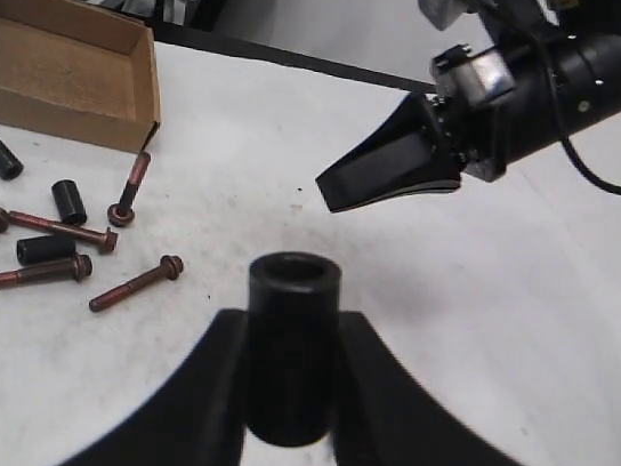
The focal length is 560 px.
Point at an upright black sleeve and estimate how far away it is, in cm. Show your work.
Position in the image: (293, 376)
Endpoints: (288, 447), (295, 253)
Size in the image = √((295 - 288)² + (447 - 253)²) = 194 px
Physical size ≈ 3.7 cm
Distance from the camera = focal length · physical size / size in the image = 560 · 3.7 / 194 = 10.7 cm
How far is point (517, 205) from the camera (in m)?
0.82
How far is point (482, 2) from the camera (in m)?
0.30
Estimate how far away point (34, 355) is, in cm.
34.0
